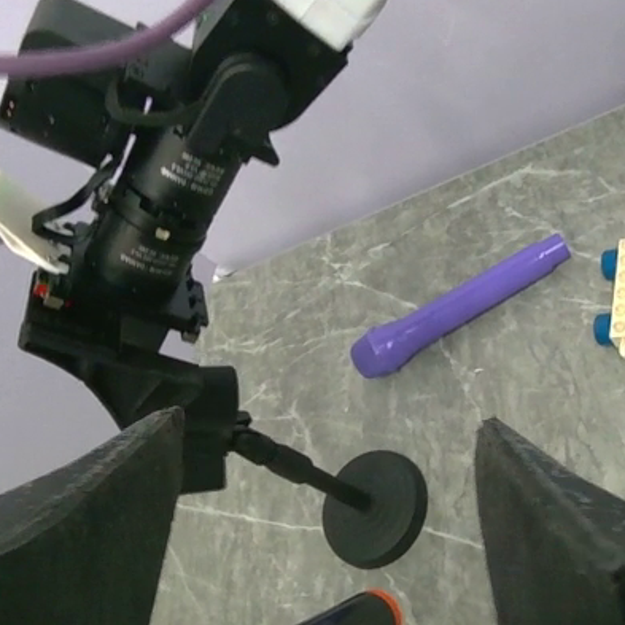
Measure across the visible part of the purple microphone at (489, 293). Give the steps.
Physical size: about 23.1 cm
Edge pixels: (354, 365), (568, 252)
Size in the image = sqrt((568 - 354)^2 + (365 - 252)^2) = 242 px
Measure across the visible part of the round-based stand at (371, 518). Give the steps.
Physical size: about 10.7 cm
Edge pixels: (351, 563), (400, 454)
Size in the image = sqrt((400 - 351)^2 + (563 - 454)^2) = 120 px
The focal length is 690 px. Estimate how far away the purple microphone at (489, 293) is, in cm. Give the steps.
Distance = focal length * physical size / size in the image = 690 * 23.1 / 242 = 65.9 cm
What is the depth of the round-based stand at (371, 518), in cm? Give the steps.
Distance = focal length * physical size / size in the image = 690 * 10.7 / 120 = 61.5 cm
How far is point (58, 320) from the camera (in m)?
0.36
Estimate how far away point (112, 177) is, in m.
0.36
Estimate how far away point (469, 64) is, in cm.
71.5
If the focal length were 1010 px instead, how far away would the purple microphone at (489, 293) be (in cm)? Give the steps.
Distance = focal length * physical size / size in the image = 1010 * 23.1 / 242 = 96.4 cm
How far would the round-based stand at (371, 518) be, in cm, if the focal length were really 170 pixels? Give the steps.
Distance = focal length * physical size / size in the image = 170 * 10.7 / 120 = 15.2 cm
